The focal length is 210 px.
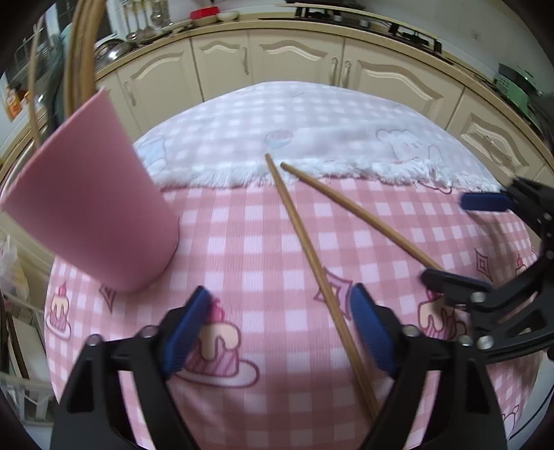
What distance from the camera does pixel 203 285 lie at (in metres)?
0.122

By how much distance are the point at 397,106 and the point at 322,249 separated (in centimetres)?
26.2

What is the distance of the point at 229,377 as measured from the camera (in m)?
0.094

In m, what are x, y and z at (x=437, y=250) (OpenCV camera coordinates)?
(0.120, 0.015, 0.129)

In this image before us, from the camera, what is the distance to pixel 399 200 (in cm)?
15.2

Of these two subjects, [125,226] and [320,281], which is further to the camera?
[320,281]

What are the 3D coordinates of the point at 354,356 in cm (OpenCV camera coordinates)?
(4.1, 6.8, 9.7)

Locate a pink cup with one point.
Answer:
[94, 215]

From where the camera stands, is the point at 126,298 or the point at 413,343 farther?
the point at 126,298

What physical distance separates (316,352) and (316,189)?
0.369ft

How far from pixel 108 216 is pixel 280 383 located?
0.120m

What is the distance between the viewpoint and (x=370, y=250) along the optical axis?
0.131 meters

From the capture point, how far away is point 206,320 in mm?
110

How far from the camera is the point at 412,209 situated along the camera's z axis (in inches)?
5.82

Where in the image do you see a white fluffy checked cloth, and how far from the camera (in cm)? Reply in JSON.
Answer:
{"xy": [294, 138], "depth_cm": 18.6}

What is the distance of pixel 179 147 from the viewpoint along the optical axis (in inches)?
7.43

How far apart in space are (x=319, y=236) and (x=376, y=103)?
23.2 cm

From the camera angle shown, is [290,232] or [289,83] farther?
[289,83]

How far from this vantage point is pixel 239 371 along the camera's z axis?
96 mm
